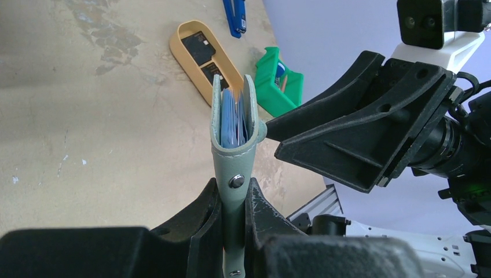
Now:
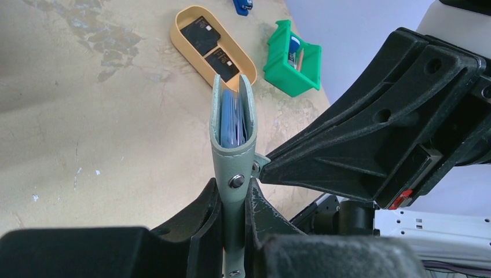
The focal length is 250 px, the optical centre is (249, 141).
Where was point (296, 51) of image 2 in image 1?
[281, 77]
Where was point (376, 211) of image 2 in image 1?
[347, 226]
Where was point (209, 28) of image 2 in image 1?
[206, 42]
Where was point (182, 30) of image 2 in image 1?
[182, 40]
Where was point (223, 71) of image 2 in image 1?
hidden
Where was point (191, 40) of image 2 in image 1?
[189, 50]
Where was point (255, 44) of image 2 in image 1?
[244, 65]
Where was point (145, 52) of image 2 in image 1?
[144, 54]
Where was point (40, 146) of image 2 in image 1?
[28, 127]
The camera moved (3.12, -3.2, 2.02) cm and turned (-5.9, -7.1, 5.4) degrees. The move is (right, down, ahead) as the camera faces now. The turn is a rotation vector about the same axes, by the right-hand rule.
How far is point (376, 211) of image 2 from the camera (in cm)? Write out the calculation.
Match in image 1: (347, 226)
Lens distortion: small
Corrected for the turn = (347, 226) rotated by (5.9, 7.1, -5.4) degrees = (388, 191)
Disparity in y = 191 - 211 = -20 px
Pixels from centre = 191 - 141 = 50 px
Depth = (focal length * move down - pixels from centre * move ahead) / disparity = (250 * (-3.2) - 50 * 2.02) / (-20) = (-800 - 101) / (-20) = -901 / (-20) = 45.0 cm
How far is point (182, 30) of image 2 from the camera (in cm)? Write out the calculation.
Match in image 1: (182, 40)
Lens distortion: small
Corrected for the turn = (182, 40) rotated by (5.9, 7.1, -5.4) degrees = (201, 18)
Disparity in x = 201 - 182 = 19 px
Pixels from centre = 201 - 249 = -48 px
Depth = (focal length * move right - pixels from centre * move ahead) / disparity = (250 * 3.12 - (-48) * 2.02) / 19 = (780 - (-96.96)) / 19 = 876.96 / 19 = 46.2 cm
